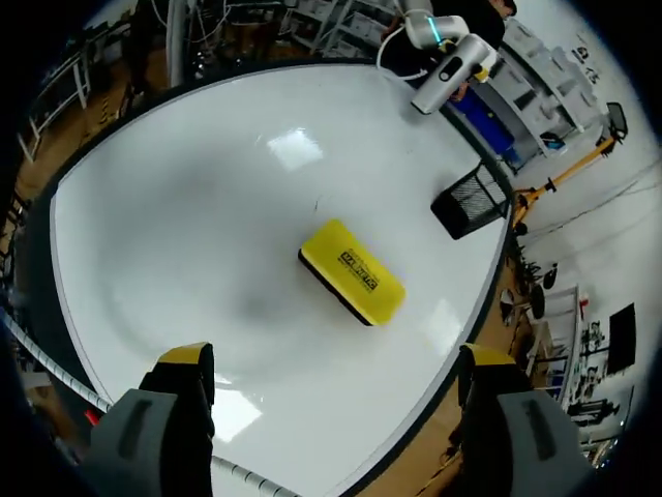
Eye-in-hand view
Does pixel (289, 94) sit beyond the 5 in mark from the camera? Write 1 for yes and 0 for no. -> 1
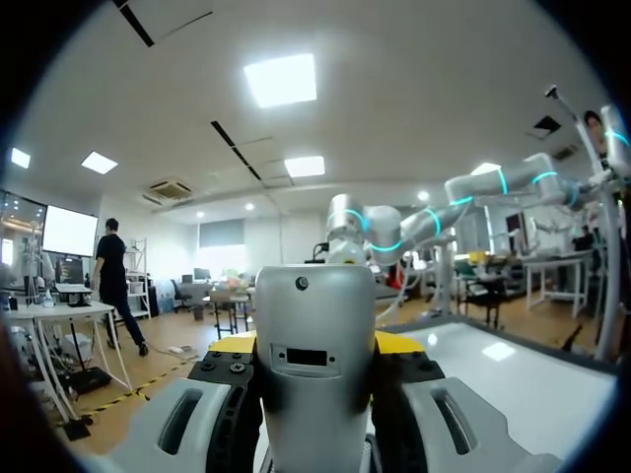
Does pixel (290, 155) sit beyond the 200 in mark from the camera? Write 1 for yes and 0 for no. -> 0
